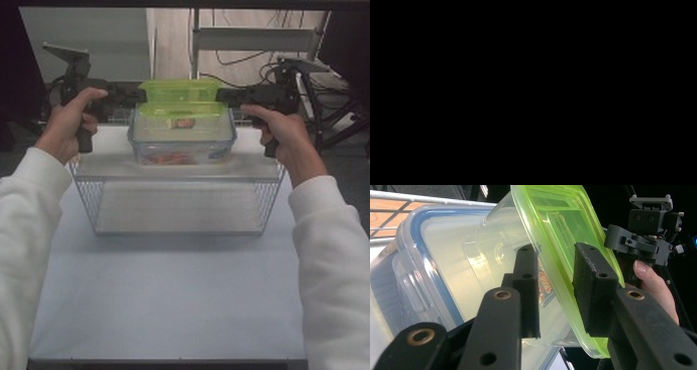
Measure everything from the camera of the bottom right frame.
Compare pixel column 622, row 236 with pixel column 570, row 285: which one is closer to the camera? pixel column 570, row 285
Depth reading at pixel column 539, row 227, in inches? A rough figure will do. 4
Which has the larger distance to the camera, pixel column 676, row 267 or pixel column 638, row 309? pixel column 676, row 267
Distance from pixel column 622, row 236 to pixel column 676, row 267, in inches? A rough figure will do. 44
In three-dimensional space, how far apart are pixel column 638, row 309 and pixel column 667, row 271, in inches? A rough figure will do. 47
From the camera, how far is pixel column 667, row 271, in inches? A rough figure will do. 42
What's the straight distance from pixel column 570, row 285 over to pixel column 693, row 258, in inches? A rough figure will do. 51
